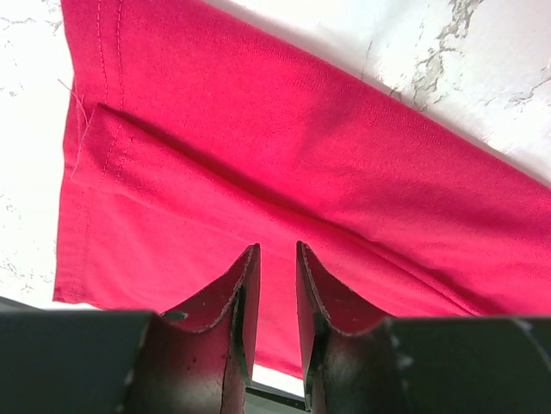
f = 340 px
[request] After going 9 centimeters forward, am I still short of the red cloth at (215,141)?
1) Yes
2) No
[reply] 2
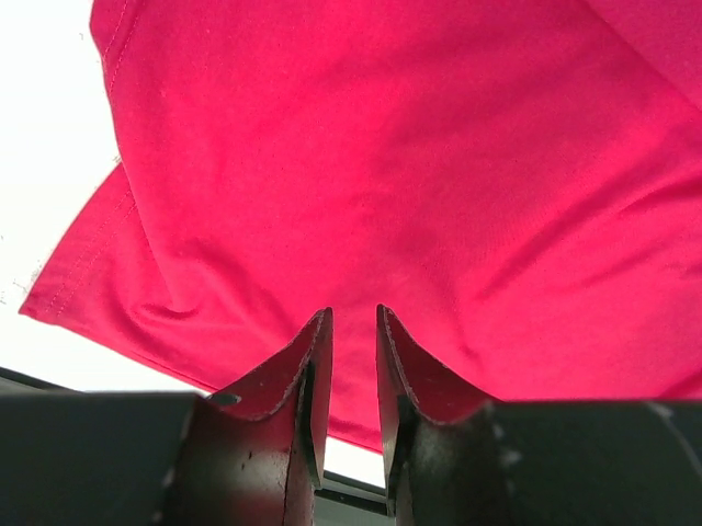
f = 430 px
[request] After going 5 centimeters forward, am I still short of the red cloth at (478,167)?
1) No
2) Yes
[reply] 2
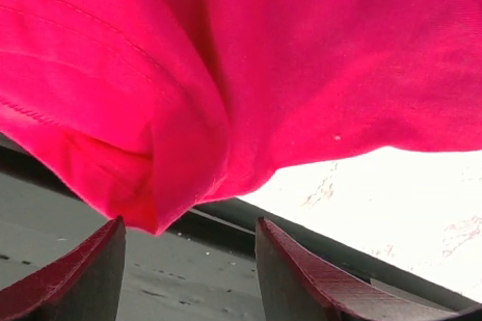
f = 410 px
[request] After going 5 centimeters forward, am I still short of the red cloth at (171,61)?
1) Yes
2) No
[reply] 2
